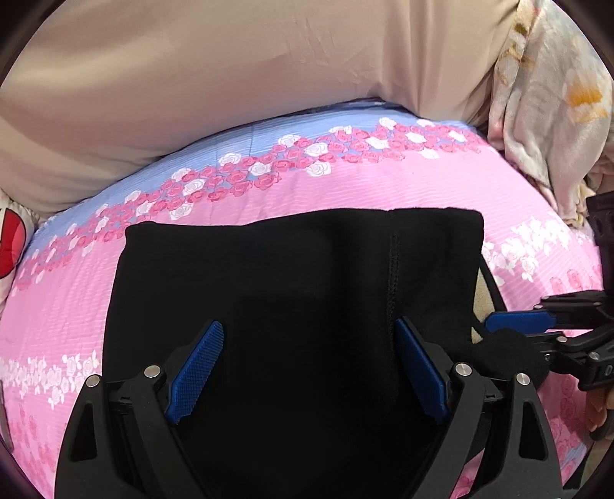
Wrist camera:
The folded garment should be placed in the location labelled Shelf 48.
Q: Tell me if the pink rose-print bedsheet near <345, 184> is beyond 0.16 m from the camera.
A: Yes
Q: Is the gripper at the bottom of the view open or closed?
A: The gripper is open, with its two fingers apart.
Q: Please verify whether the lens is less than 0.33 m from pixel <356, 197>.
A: Yes
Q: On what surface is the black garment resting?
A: It is resting on a bed covered with a pink floral sheet.
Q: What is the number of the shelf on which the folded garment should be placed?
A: Shelf 48
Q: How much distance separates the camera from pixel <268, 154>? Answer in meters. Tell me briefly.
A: Looks like 0.339 m.
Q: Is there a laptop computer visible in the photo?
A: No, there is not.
